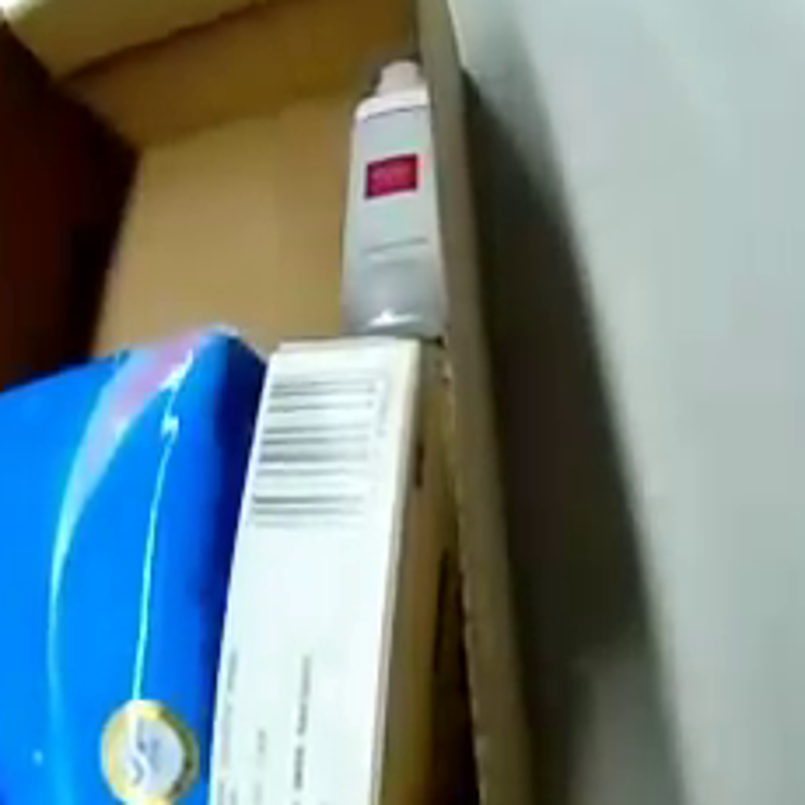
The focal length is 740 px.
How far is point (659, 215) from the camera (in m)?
0.207
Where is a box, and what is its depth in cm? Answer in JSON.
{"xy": [330, 663], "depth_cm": 10.8}
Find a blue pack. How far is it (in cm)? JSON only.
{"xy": [82, 495], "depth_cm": 13.6}
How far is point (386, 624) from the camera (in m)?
0.110
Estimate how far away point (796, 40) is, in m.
0.232
